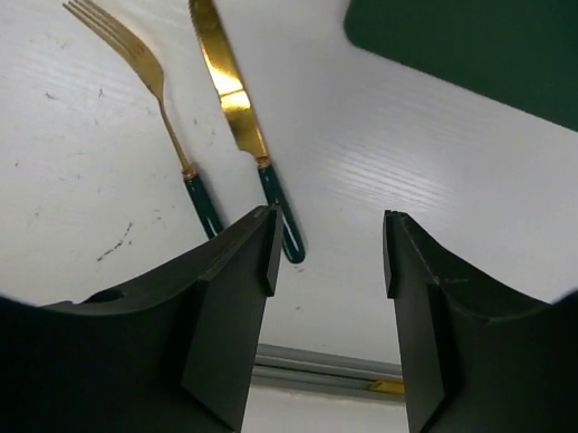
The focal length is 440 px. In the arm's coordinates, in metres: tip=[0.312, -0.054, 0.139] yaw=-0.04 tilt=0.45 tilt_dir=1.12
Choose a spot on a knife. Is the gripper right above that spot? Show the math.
Knife: pixel (224, 70)
Where the gripper would land: (297, 102)
Error right in the picture ≈ -0.040 m
Error up in the picture ≈ 0.021 m
Picture right, in the arm's axes = (cos(yaw), sin(yaw)) = (cos(-0.04), sin(-0.04)) = (0.999, -0.040)
Picture up, in the arm's axes = (-sin(yaw), cos(yaw)) = (0.040, 0.999)
Move = error right × picture right + error up × picture up = -0.040 × (0.999, -0.040) + 0.021 × (0.040, 0.999) = (-0.039, 0.023) m
New position = tip + move = (0.312, -0.054) + (-0.039, 0.023) = (0.273, -0.031) m
Length of the move = √((-0.039)² + 0.023²) = 0.045 m
Lined up (within 0.02 m)? 0.045 ≥ 0.02, so no
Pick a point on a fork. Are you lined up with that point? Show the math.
Fork: pixel (117, 36)
Where the gripper would land: (297, 102)
Error right in the picture ≈ -0.091 m
Error up in the picture ≈ 0.042 m
Picture right, in the arm's axes = (cos(yaw), sin(yaw)) = (cos(-0.04), sin(-0.04)) = (0.999, -0.040)
Picture up, in the arm's axes = (-sin(yaw), cos(yaw)) = (0.040, 0.999)
Move = error right × picture right + error up × picture up = -0.091 × (0.999, -0.040) + 0.042 × (0.040, 0.999) = (-0.089, 0.046) m
New position = tip + move = (0.312, -0.054) + (-0.089, 0.046) = (0.223, -0.008) m
Length of the move = √((-0.089)² + 0.046²) = 0.100 m
Lined up (within 0.02 m)? 0.100 ≥ 0.02, so no
